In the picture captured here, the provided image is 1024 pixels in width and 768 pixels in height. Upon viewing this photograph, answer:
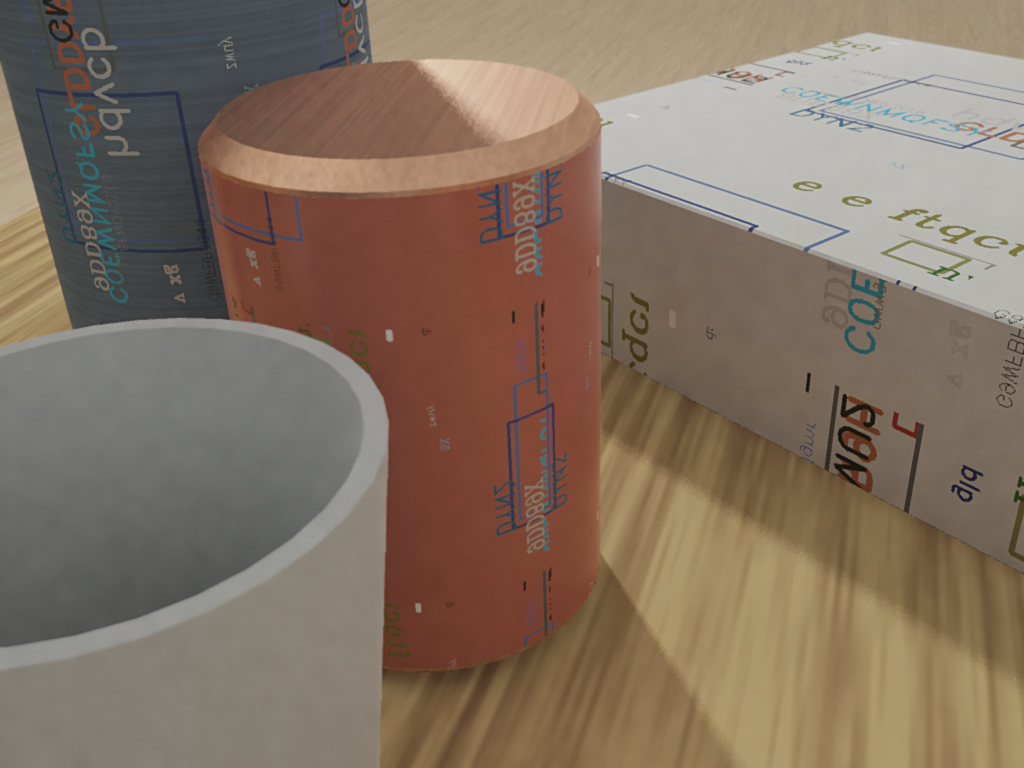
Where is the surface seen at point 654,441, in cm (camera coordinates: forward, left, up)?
(29.8, -3.9, -1.6)

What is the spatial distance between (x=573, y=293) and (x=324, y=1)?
0.099 meters

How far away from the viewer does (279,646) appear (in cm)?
11.5

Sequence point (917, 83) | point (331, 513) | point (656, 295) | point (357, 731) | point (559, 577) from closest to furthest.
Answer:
point (331, 513), point (357, 731), point (559, 577), point (656, 295), point (917, 83)

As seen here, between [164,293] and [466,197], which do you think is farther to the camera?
[164,293]

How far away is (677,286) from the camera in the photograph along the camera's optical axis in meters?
0.304

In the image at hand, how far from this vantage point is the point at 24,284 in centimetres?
40.9

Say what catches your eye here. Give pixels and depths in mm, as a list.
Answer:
- can (446, 317): 181 mm

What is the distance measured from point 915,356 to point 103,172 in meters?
0.188

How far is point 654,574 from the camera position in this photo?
25.0 cm

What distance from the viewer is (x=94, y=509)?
16.8cm

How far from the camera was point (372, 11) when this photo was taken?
4.022 meters

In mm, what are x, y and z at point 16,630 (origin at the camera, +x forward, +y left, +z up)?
(163, 75, -37)

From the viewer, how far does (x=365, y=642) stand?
5.28 inches

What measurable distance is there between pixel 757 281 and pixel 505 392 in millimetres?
111

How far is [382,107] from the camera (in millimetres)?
197

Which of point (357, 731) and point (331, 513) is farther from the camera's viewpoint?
point (357, 731)

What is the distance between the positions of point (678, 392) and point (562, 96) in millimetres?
138
